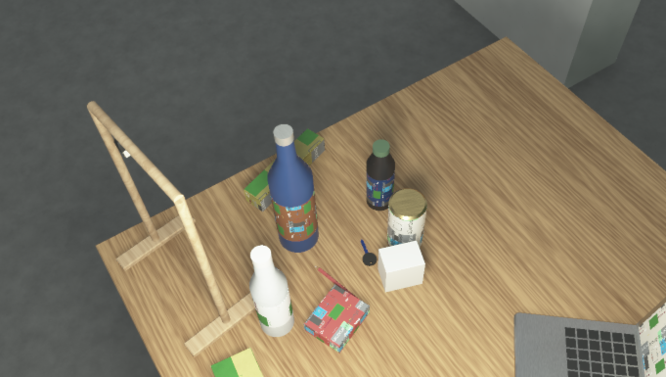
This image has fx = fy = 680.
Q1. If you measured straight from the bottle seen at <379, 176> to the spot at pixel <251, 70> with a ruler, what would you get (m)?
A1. About 1.49 m

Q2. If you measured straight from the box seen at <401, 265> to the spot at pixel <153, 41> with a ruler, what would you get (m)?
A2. About 1.90 m

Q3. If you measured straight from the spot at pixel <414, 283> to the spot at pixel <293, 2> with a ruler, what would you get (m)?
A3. About 1.88 m

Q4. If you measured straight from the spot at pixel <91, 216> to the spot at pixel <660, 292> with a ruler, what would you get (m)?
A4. About 1.71 m

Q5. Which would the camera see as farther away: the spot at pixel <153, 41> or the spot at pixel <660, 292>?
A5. The spot at pixel <153, 41>

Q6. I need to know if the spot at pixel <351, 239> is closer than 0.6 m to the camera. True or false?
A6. False

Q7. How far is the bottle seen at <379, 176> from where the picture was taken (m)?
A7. About 1.22 m

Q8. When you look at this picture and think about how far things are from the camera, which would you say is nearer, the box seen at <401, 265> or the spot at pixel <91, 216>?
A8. The box seen at <401, 265>

